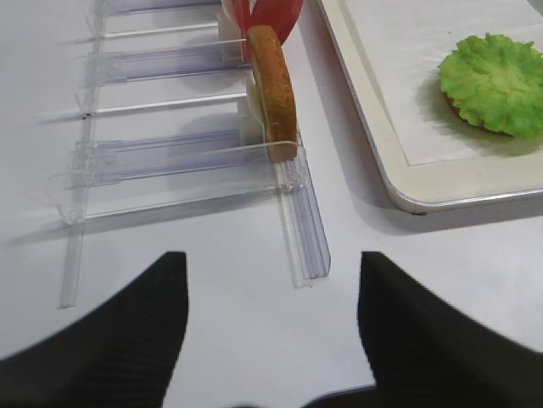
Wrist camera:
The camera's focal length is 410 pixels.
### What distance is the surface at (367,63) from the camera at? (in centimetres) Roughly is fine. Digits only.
40

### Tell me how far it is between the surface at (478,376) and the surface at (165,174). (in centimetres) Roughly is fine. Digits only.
30

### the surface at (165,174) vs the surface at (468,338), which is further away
surface at (165,174)

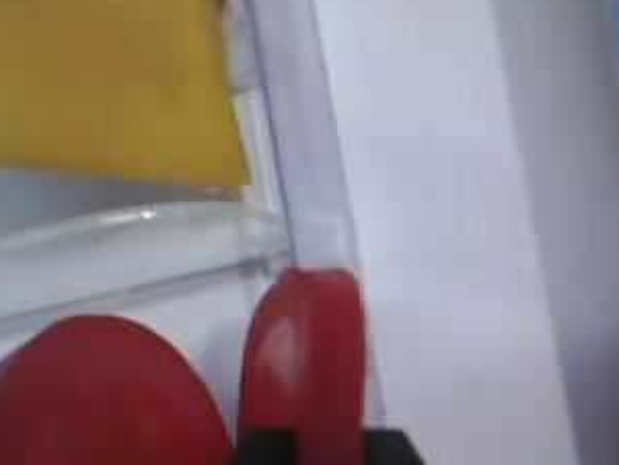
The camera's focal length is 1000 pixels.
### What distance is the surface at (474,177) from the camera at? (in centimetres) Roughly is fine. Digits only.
17

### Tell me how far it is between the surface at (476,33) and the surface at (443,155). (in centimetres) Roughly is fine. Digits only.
2

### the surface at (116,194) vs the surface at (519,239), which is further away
surface at (116,194)

